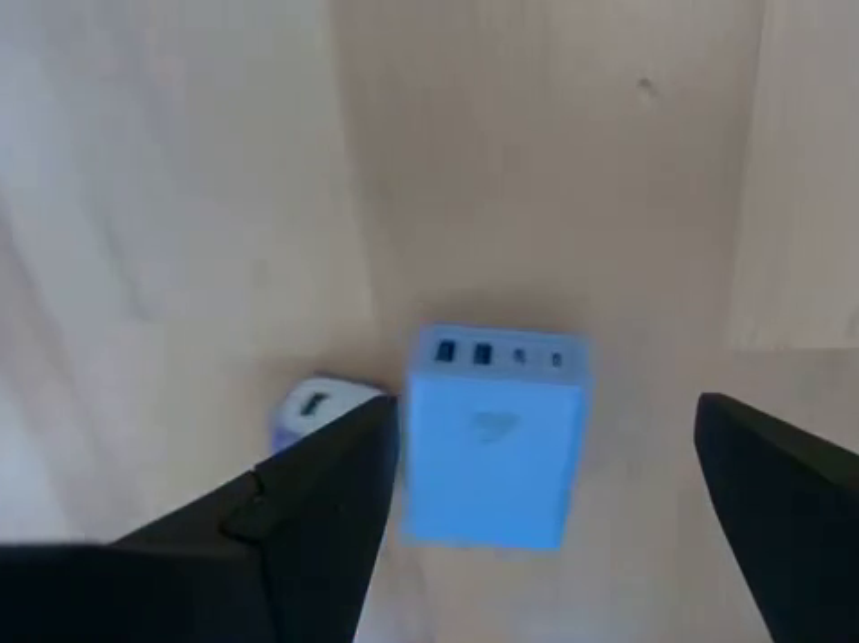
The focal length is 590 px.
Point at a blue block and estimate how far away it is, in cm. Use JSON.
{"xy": [499, 380], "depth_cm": 13.5}
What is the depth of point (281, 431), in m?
0.161
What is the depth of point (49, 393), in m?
0.173
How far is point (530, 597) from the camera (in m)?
0.210
